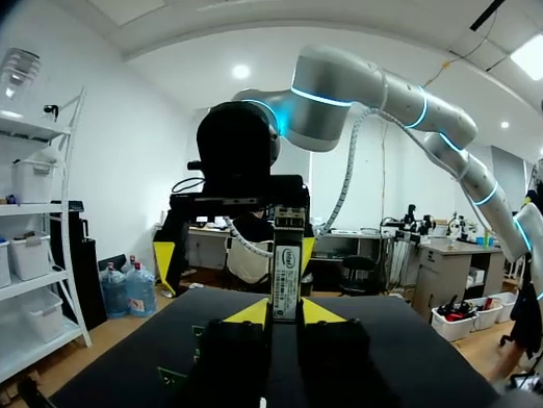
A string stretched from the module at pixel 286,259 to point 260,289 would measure 2.017 meters.
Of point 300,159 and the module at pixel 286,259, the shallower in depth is the module at pixel 286,259.
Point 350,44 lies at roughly 1.476 meters from the camera.
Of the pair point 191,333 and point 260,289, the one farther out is point 260,289.
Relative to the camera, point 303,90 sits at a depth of 0.288 meters.
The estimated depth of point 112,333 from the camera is 1.135 meters.
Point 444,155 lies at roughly 0.409 meters from the camera.
